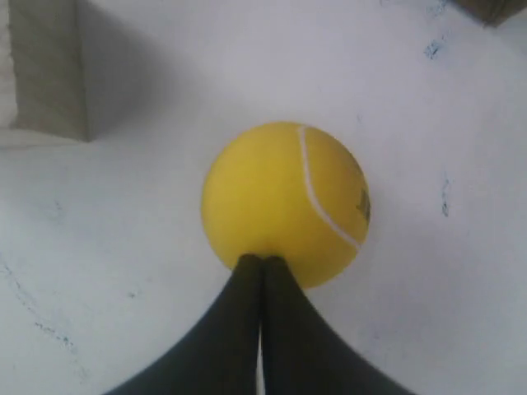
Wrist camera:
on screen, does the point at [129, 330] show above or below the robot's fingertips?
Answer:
Below.
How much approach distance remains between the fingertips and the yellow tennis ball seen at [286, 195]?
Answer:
Roughly 1.8 centimeters.
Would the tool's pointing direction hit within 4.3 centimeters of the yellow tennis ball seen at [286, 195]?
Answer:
Yep.
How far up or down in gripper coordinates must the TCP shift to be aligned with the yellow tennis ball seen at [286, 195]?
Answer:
2.2 centimeters up.
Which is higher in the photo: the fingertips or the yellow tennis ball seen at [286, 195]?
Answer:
The yellow tennis ball seen at [286, 195].
